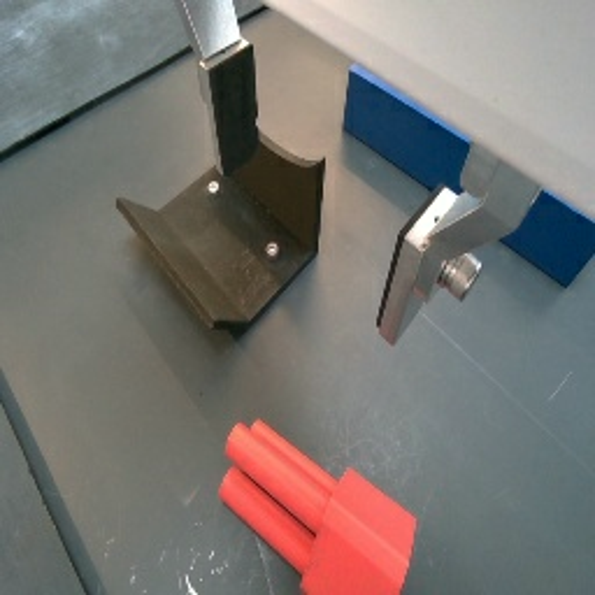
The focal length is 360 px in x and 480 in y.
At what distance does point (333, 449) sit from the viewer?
23.4 centimetres

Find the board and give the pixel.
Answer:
(454, 168)

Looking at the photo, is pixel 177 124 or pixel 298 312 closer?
pixel 298 312

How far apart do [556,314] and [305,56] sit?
332 mm

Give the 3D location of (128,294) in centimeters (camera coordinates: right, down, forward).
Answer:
(-12.7, -0.2, 28.4)

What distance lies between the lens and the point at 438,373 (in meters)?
0.257

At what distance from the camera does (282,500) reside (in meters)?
0.185

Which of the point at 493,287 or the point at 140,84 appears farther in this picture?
the point at 140,84

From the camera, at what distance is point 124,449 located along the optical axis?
0.762 ft

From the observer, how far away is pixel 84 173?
0.343 meters

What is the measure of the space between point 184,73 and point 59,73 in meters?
0.126

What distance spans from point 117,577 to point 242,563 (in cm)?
7.0

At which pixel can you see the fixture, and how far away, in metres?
(233,238), 0.300 metres

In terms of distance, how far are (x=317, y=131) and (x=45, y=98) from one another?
0.274 metres

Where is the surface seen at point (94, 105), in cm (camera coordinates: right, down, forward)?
(-21.2, -15.5, 38.7)

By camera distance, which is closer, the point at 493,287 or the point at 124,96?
the point at 493,287

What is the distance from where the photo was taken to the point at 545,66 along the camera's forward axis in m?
0.055

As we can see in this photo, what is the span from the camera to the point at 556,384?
0.833 feet

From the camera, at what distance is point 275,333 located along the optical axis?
10.63 inches
